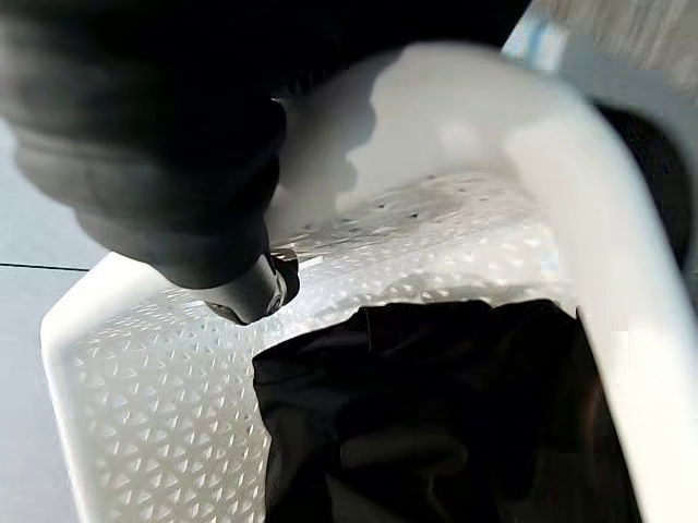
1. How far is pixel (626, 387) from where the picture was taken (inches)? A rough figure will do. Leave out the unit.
3
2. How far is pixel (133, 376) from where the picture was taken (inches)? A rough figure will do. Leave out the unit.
8
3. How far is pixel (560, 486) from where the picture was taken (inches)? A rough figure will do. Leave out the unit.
5
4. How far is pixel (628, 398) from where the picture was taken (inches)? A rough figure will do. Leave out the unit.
3
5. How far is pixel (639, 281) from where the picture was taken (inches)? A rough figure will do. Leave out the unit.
3
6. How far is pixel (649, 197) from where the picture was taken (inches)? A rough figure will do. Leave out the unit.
3
